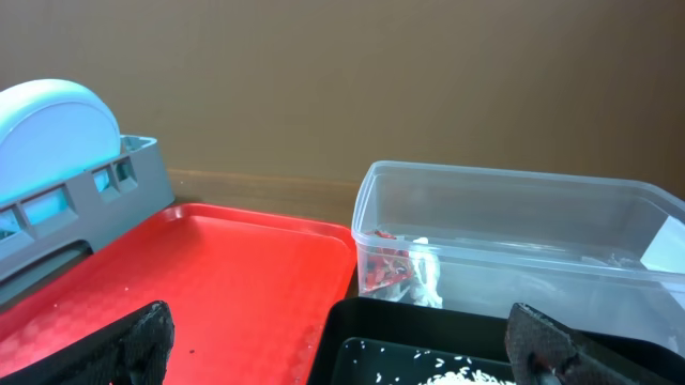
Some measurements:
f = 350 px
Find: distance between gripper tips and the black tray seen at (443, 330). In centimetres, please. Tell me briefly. 24.1 cm in a straight line.
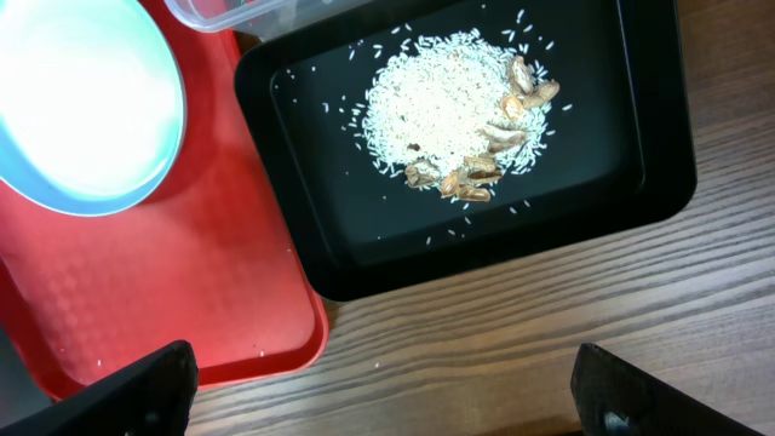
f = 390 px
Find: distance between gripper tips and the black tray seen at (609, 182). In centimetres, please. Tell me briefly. 26.2 cm in a straight line.
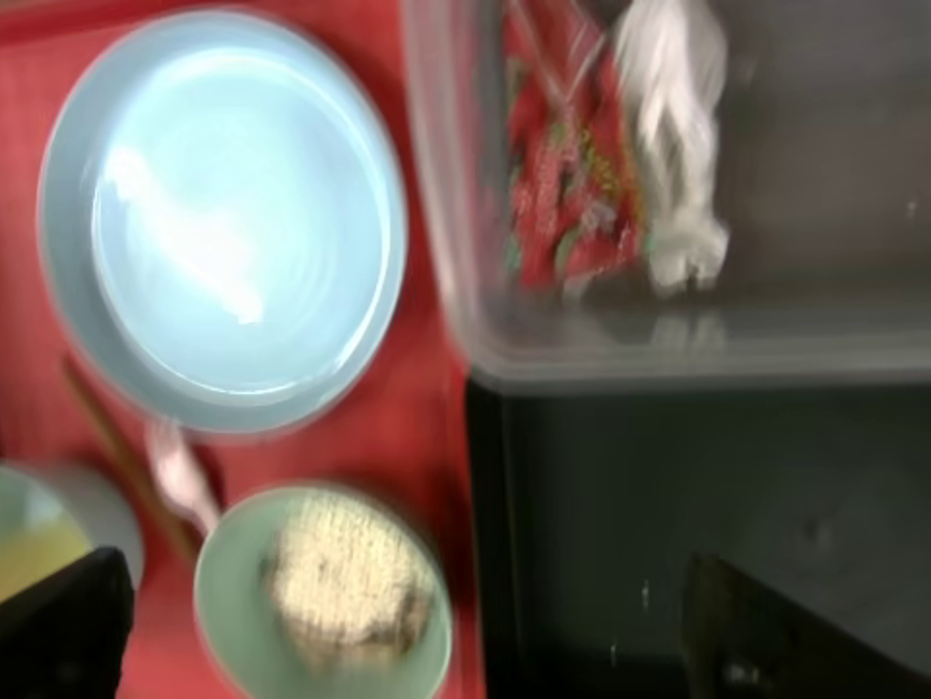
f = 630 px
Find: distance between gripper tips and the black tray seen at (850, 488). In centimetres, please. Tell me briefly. 23.3 cm in a straight line.
